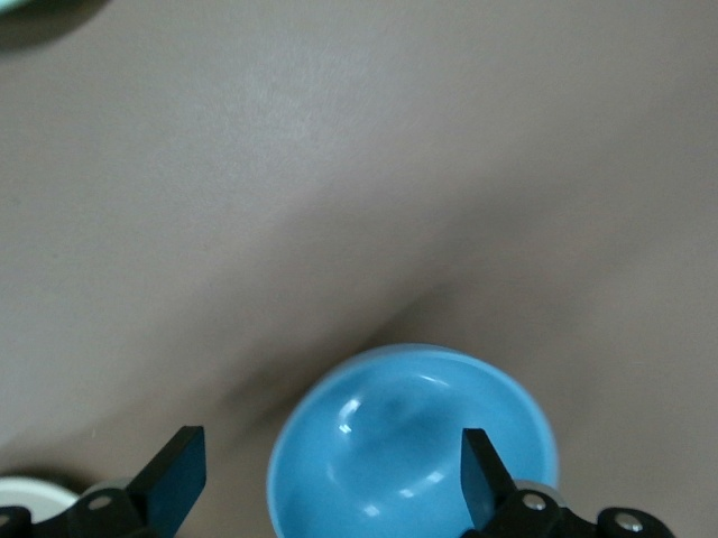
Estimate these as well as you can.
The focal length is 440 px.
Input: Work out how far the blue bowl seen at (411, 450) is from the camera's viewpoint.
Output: 24.7 centimetres
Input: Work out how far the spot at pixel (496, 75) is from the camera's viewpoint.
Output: 22.4 centimetres
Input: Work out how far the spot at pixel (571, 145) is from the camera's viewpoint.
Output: 23.5 centimetres
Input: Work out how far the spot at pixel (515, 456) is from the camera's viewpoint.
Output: 22.5 centimetres
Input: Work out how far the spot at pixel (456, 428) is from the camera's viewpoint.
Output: 24.4 centimetres
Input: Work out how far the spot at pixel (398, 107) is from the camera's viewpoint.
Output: 22.3 centimetres
